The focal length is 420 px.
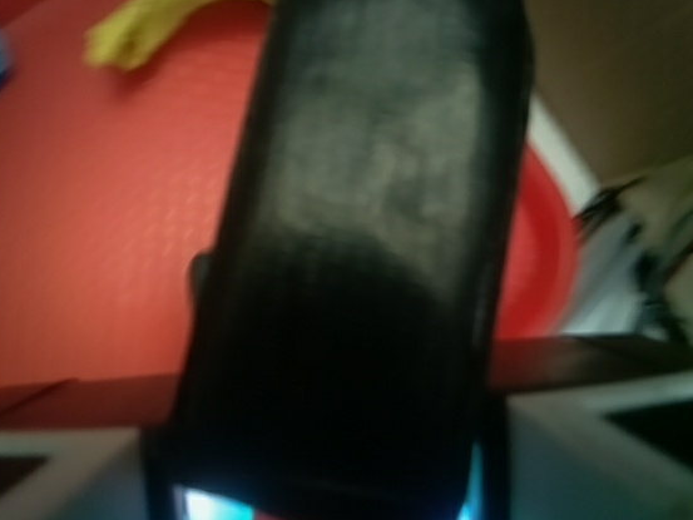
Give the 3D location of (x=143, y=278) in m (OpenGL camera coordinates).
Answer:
(-0.089, -0.008, -0.176)

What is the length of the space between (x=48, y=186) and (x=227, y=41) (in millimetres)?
105

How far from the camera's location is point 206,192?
0.607 feet

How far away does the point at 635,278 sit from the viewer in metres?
0.257

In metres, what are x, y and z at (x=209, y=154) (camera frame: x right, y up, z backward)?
(-0.063, 0.049, -0.186)

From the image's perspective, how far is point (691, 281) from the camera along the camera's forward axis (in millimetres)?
257

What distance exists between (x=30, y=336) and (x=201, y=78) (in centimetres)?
13.7

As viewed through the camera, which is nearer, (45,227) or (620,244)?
(45,227)

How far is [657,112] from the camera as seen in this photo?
0.675 feet

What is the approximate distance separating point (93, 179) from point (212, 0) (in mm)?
96

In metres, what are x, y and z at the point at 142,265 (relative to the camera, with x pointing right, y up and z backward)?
(-0.090, -0.002, -0.176)

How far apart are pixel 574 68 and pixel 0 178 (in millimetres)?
288

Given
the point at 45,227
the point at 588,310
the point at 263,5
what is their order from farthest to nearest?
the point at 588,310 → the point at 263,5 → the point at 45,227

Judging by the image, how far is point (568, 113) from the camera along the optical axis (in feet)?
0.795

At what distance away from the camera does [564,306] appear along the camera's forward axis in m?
0.229

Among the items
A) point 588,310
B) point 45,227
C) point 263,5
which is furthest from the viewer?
point 588,310

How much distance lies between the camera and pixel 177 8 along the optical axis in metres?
0.160

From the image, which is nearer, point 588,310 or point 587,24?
point 587,24

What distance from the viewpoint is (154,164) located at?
0.179m

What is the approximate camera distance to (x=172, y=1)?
0.154 m

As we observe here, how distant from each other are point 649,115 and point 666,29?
47mm

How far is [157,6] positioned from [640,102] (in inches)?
9.21

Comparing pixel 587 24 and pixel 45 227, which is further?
pixel 587 24
